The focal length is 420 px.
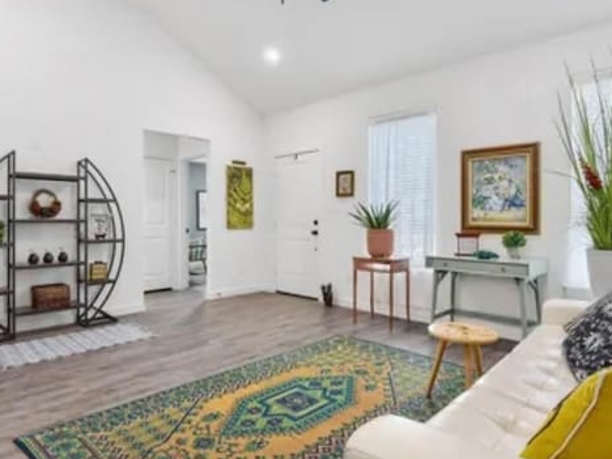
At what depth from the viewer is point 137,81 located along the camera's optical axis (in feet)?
16.3

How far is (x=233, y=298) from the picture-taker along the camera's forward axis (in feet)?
19.1

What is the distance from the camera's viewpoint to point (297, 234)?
19.8ft

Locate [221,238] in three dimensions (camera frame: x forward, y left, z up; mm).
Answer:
(5912, 1166, -122)

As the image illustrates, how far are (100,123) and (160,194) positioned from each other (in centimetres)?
210

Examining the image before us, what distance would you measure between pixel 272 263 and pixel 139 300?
2.00 m

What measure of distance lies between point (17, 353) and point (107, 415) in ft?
5.42

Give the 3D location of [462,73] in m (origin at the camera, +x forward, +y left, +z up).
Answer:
(4.18, -1.57, 1.57)

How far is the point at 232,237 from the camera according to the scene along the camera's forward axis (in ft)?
19.8

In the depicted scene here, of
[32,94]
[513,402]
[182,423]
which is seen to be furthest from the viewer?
[32,94]

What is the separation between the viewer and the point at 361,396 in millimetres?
2658

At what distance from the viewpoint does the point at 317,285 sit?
18.9ft

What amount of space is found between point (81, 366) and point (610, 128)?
4.22 m

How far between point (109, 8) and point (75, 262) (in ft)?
9.18

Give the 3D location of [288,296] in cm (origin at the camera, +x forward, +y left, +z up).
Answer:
(601, 25, -94)

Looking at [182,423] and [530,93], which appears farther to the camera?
[530,93]

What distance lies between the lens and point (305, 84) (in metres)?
5.37

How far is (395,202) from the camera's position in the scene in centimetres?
478

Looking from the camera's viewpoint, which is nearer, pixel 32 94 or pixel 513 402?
pixel 513 402

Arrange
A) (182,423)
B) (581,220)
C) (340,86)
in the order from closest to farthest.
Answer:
(182,423) < (581,220) < (340,86)

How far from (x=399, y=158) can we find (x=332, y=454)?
342cm

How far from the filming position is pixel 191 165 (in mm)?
7493

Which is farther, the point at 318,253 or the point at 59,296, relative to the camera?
the point at 318,253
